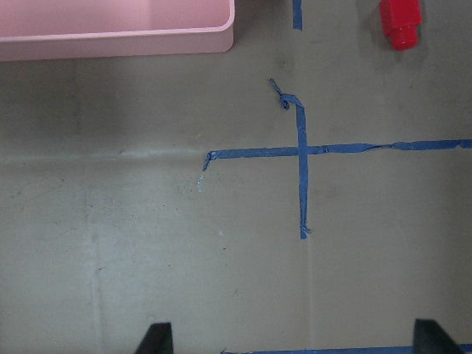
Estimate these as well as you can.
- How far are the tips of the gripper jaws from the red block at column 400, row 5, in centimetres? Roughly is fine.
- Roughly 37cm.
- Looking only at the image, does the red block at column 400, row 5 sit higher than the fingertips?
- Yes.
